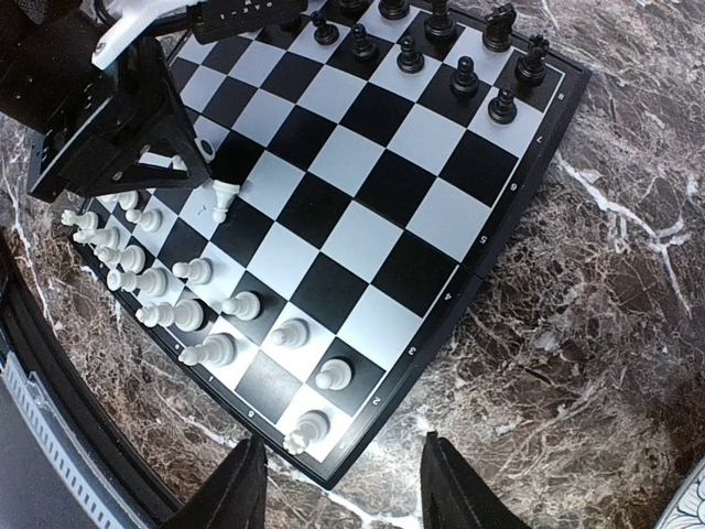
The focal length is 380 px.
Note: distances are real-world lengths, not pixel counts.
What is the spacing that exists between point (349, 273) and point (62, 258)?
27.7cm

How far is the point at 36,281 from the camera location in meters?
0.293

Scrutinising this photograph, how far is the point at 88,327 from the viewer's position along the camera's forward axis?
264 millimetres

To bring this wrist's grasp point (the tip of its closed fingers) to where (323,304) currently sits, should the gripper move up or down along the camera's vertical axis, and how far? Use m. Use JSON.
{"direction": "up", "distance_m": 0.032}

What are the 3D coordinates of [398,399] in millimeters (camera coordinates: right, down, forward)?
(28, 67, 180)

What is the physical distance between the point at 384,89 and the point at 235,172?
100 mm

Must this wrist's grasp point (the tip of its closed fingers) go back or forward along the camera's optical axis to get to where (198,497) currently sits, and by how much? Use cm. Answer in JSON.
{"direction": "back", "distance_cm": 3.0}

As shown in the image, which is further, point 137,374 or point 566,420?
point 137,374

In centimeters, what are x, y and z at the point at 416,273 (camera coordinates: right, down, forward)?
(3.7, 0.4, 18.3)

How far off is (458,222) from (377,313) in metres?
0.061

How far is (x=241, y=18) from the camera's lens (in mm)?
132

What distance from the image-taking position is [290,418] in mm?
194

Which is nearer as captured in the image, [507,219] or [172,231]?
[507,219]

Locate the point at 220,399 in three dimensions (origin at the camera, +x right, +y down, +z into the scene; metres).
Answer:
(-0.071, 0.078, 0.204)

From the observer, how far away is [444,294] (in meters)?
0.179

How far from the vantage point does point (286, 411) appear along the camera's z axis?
7.64 inches

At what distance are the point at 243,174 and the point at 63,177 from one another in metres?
0.109

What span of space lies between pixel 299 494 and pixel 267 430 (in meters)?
0.052

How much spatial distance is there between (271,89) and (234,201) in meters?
0.074

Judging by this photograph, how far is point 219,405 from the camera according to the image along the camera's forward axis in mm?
206

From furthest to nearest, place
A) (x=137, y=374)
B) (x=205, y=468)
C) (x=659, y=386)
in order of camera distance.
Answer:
(x=137, y=374)
(x=205, y=468)
(x=659, y=386)

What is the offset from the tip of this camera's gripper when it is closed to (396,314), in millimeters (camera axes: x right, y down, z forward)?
(26, -28, 91)

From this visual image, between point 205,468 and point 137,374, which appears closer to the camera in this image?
point 205,468

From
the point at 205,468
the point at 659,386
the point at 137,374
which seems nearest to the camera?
the point at 659,386

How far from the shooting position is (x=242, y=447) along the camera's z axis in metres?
0.085

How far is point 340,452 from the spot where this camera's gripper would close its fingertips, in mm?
102

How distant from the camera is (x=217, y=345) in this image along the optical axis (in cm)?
19.8
